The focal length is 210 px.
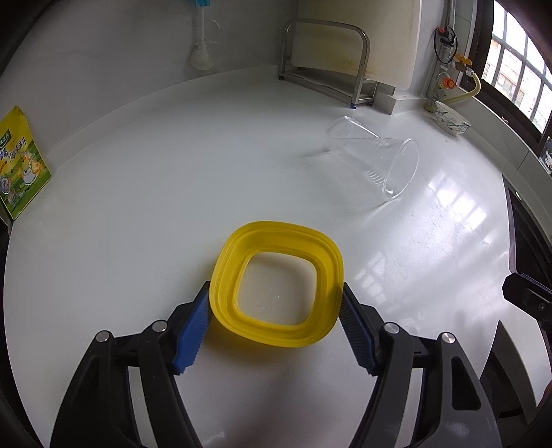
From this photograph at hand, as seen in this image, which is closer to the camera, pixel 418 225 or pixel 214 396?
pixel 214 396

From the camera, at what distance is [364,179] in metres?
0.21

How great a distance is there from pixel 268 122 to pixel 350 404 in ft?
1.04

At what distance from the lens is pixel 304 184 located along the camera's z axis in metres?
0.20

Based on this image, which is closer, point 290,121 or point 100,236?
point 100,236

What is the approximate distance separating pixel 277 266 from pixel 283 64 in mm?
486

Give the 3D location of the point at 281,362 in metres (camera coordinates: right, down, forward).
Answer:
(0.003, 0.078, 0.108)

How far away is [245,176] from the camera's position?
197 millimetres

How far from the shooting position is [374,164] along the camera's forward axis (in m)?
0.22

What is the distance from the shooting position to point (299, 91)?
1.210 feet

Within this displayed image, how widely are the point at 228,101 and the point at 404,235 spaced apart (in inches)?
13.42

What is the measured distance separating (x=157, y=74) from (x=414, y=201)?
44.9 cm

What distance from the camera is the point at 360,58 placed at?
0.835 ft

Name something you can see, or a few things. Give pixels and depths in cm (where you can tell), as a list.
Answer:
- clear plastic cup [376,159]
- white counter [138,193]: 17.9 cm
- yellow ring [221,276]
- yellow-green pouch [21,165]

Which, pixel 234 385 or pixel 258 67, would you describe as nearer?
pixel 234 385

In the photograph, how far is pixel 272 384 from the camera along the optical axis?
99 mm

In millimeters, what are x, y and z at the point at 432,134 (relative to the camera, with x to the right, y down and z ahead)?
(344, -213, 335)

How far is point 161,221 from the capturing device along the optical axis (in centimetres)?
16.1
